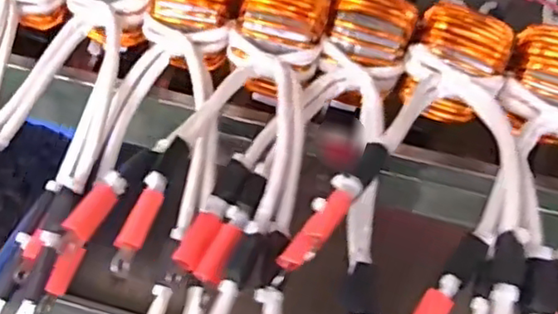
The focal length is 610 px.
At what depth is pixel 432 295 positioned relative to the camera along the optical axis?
1.192ft

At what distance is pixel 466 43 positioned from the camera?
18.63 inches

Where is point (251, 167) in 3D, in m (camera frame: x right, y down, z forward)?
(-0.019, 0.007, 0.386)

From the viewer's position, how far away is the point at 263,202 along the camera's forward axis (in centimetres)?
34.9

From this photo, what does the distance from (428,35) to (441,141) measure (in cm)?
9.6

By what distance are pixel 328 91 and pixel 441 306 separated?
164mm

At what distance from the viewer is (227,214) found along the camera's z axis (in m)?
0.360

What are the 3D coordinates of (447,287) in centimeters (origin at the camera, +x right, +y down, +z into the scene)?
(9.5, 7.6, 36.5)

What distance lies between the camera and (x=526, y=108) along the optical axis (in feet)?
1.467

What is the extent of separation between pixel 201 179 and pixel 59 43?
15.2 cm

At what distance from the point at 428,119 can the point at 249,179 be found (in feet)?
0.642

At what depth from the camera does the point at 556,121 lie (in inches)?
17.17

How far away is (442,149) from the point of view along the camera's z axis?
51.1 cm

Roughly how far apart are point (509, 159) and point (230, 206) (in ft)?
0.536

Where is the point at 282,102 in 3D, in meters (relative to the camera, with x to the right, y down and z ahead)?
(0.001, -0.035, 0.400)

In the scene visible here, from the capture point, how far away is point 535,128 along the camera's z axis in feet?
1.429

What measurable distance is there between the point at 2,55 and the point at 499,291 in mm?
360

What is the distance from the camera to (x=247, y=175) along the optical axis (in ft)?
1.247
